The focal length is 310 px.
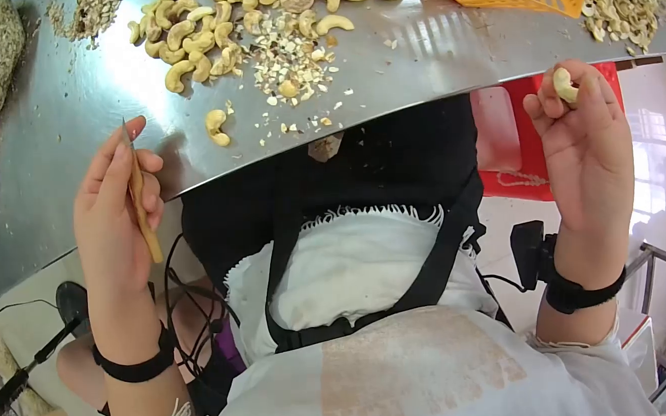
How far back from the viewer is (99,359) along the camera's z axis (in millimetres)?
181

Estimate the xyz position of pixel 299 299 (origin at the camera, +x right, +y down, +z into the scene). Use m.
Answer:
(-0.030, 0.082, 0.266)

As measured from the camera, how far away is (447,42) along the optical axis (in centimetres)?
21.1

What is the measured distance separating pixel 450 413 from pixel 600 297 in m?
0.15

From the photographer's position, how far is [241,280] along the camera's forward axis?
1.108 feet

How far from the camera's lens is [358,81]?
217 millimetres

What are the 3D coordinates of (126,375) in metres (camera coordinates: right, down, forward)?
(-0.178, 0.143, 0.191)

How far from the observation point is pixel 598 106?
0.340 ft

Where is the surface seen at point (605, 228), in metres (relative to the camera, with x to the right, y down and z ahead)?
(0.165, 0.012, 0.133)

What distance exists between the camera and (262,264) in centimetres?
33.4

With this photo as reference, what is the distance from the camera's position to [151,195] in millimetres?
198

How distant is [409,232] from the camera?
0.31 m

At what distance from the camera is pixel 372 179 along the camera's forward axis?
0.37 m

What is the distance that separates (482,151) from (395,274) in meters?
0.74

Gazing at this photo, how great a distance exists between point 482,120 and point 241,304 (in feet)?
2.63
